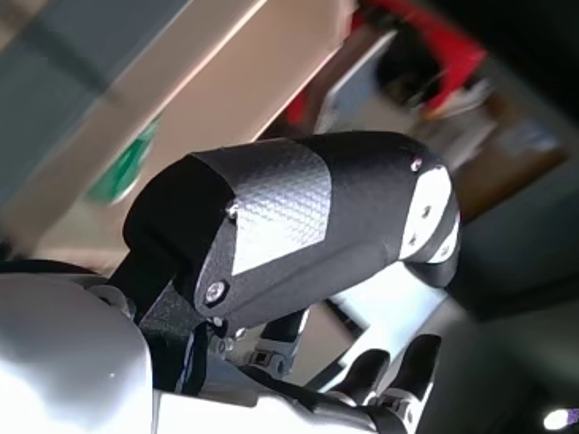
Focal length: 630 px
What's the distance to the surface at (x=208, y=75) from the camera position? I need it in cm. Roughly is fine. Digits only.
46

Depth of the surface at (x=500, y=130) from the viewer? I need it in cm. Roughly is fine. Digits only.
423

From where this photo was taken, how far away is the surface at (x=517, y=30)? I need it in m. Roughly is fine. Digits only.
3.07

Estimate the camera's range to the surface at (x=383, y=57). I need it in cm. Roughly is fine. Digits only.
205

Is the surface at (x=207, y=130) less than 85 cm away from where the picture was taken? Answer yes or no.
yes

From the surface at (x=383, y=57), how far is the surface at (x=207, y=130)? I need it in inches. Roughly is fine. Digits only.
67

